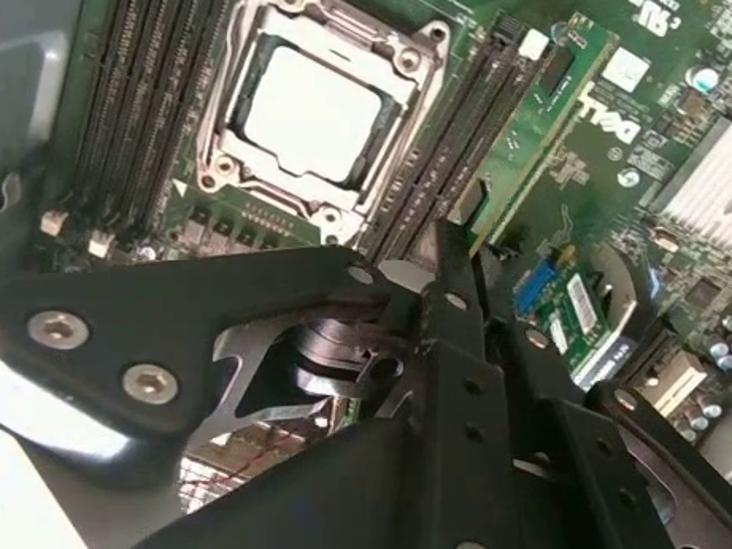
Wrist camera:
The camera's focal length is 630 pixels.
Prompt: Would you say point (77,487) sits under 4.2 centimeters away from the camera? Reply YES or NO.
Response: NO

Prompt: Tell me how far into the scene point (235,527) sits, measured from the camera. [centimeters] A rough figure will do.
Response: I'd say 7 centimeters.

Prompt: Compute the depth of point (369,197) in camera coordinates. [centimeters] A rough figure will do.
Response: Close to 26 centimeters.

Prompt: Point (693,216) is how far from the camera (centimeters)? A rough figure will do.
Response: 24 centimeters from the camera.

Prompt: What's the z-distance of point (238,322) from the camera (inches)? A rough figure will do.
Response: Roughly 4 inches.

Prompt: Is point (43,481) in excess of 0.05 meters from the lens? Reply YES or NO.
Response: YES

